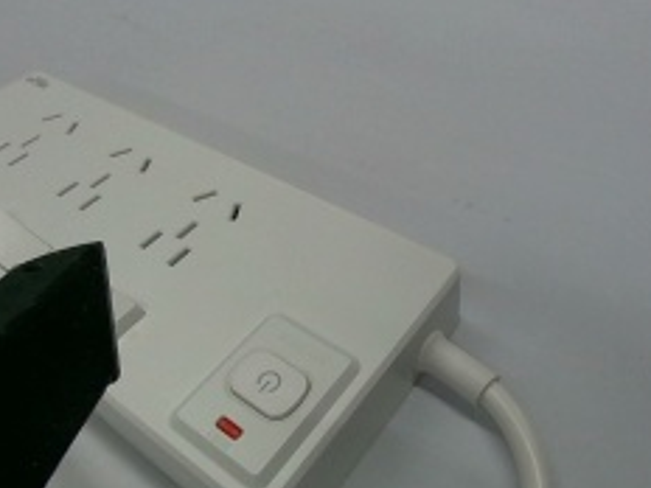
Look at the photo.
pixel (596, 399) minus pixel (85, 273) depth: 7 cm
pixel (284, 293) observed depth: 17 cm
depth at pixel (110, 203): 20 cm
pixel (74, 15) camera depth: 36 cm
distance from camera to pixel (582, 318): 18 cm
distance camera to pixel (141, 382): 15 cm
